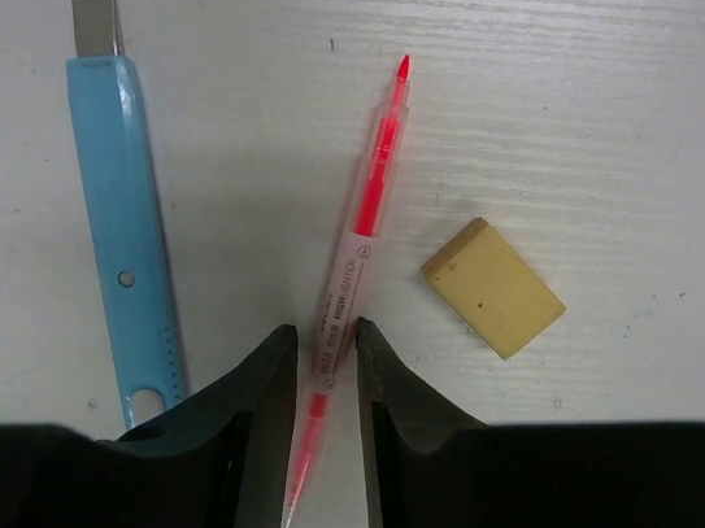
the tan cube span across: 2.1 cm
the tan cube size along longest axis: 3.3 cm
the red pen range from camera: 14.2 cm
